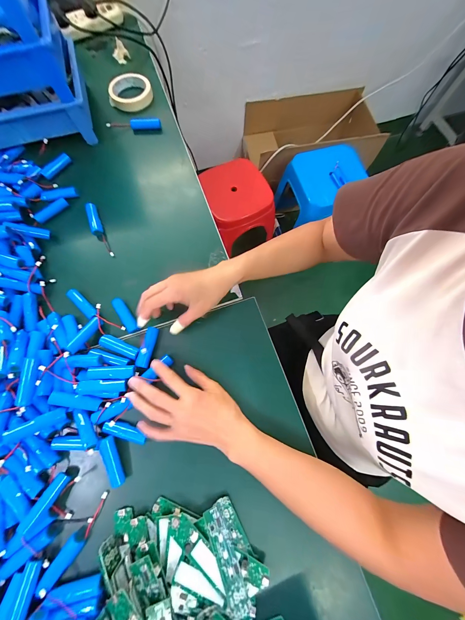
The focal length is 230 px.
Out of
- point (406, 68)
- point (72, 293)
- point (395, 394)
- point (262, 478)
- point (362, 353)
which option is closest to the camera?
point (395, 394)

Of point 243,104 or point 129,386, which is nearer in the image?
point 129,386

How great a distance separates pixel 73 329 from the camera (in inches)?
15.45

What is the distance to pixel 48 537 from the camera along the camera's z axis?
312 millimetres

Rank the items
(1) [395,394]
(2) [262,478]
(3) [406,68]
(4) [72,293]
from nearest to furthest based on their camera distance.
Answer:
1. (1) [395,394]
2. (2) [262,478]
3. (4) [72,293]
4. (3) [406,68]

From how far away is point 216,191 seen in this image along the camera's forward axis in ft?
2.759

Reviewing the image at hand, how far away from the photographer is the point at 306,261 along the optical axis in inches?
17.13

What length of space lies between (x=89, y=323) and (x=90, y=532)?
0.979 ft

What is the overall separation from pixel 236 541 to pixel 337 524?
0.139m

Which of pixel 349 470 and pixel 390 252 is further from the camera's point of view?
pixel 349 470

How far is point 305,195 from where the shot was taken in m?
0.890

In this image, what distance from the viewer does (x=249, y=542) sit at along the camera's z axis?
0.321 meters

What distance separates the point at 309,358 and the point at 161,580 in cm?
39.2

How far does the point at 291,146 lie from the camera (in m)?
0.953

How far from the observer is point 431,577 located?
23.4 centimetres

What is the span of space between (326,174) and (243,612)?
3.743 feet

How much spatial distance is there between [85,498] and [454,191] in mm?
573

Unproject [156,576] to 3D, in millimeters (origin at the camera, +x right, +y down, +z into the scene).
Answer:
(-95, 336, 289)

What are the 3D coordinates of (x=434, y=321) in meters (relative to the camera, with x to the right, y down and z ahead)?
(0.184, 0.011, 0.209)

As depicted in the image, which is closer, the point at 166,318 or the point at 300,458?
the point at 300,458

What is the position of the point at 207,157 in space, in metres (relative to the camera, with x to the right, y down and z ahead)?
(-0.150, -0.928, 1.392)

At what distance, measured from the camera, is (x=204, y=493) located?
1.117 ft

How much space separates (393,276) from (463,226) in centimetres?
6.6
